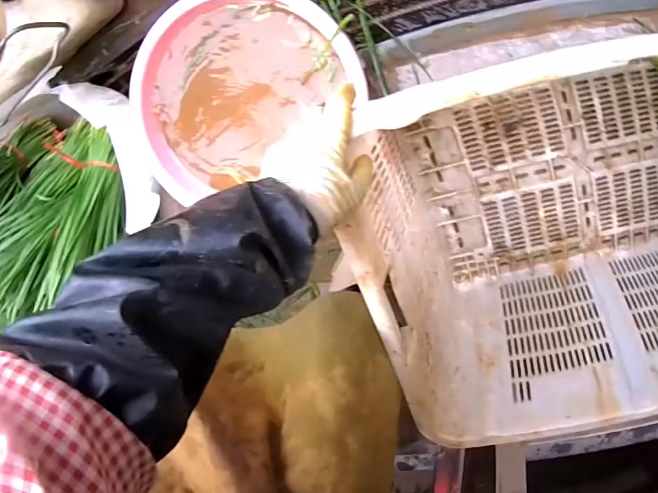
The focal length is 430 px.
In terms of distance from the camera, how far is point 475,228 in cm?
75.8

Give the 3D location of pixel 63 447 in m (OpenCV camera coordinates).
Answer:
(-0.117, 0.087, 0.145)

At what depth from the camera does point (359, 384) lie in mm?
417

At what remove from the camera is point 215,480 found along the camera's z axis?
0.36 metres

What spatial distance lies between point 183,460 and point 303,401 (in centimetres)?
14.7

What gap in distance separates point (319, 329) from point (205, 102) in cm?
42.6

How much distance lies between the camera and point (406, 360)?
496mm

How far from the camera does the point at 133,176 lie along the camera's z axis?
0.69 m

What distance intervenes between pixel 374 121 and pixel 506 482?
558mm

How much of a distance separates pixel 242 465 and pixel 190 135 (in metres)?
0.55

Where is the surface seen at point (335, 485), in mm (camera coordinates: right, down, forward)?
(12, 223, 355)

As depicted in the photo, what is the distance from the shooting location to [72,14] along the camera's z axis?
21.34 inches

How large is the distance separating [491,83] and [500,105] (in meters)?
0.36

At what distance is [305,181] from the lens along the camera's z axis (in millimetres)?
340

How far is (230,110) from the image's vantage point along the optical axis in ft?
2.16

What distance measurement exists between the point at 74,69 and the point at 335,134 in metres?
0.79

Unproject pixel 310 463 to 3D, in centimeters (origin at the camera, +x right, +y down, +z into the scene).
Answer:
(-1.4, 20.6, 36.8)

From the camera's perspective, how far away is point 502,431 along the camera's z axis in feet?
1.73
